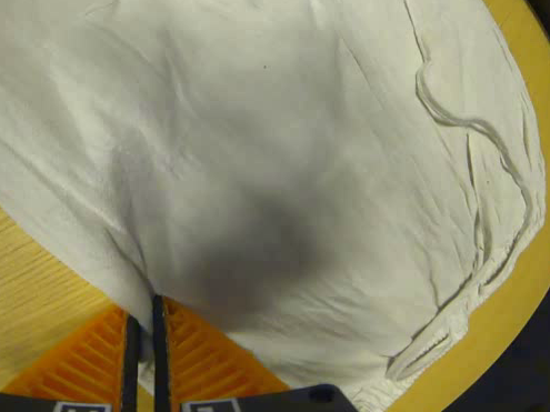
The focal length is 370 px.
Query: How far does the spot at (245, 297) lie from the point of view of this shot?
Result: 0.165 m.
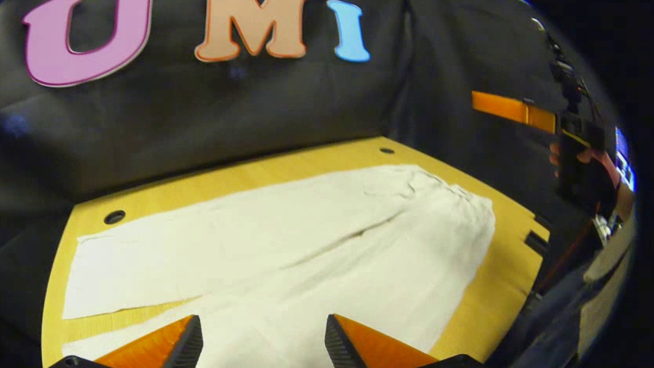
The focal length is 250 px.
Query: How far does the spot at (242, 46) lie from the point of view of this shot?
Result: 0.474 m.
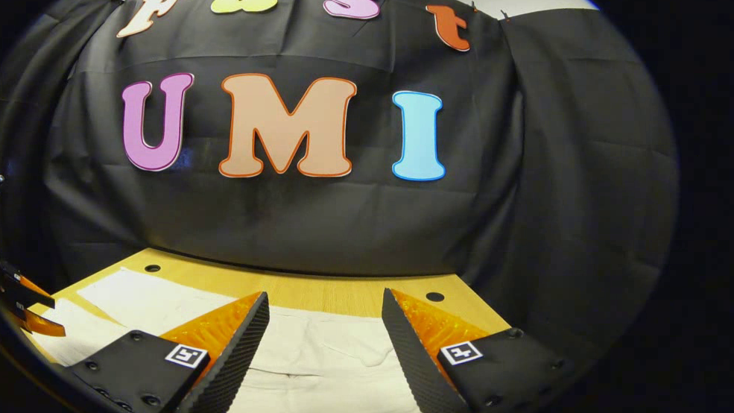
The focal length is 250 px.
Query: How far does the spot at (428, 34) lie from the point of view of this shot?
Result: 0.652 m.
